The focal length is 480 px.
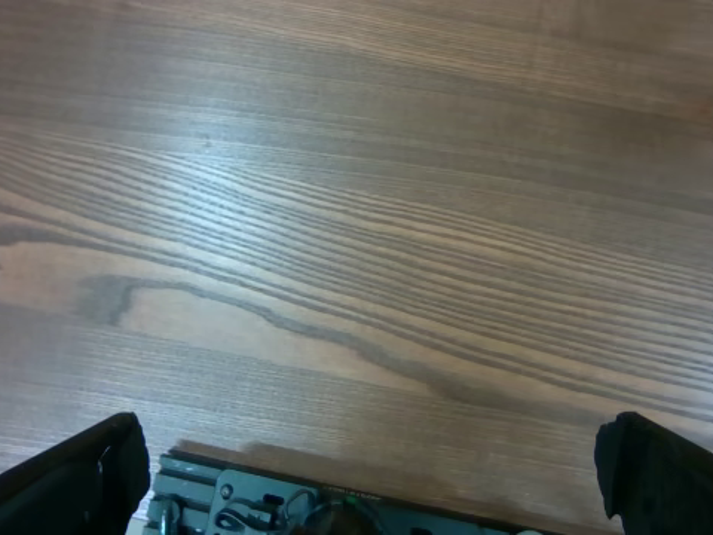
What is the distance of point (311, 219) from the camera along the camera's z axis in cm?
40.6

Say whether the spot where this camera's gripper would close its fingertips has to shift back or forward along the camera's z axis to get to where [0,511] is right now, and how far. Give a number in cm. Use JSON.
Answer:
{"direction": "back", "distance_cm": 3.1}

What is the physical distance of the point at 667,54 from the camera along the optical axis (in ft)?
1.312

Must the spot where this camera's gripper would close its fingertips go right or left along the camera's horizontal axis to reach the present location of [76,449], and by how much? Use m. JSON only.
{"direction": "left", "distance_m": 0.049}

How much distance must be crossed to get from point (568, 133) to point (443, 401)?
0.247m

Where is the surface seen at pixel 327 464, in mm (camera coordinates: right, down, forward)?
(-23, 156, 383)

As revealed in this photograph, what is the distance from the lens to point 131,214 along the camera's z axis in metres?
0.418

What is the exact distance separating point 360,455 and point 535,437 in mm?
139

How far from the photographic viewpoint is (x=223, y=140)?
1.377 feet

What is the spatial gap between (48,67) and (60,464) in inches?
18.83

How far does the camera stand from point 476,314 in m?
0.388

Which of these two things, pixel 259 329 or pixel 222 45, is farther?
pixel 222 45

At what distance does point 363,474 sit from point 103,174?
33.3 centimetres

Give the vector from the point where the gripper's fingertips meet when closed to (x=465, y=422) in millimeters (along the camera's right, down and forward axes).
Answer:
(83, 89, 283)

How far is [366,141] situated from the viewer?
1.346 feet

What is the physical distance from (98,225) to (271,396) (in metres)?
0.207

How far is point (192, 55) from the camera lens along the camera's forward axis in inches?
16.95

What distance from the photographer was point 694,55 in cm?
39.8

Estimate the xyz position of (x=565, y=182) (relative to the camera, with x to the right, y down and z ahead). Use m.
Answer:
(0.175, -0.071, 0.394)

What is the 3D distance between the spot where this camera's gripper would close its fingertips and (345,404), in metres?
0.302

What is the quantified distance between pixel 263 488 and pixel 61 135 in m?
0.344

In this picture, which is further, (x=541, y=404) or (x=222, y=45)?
(x=222, y=45)

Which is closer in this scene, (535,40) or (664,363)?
(664,363)

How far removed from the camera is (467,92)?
0.409m

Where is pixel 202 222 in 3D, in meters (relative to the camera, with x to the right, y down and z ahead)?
(-0.129, -0.038, 0.413)
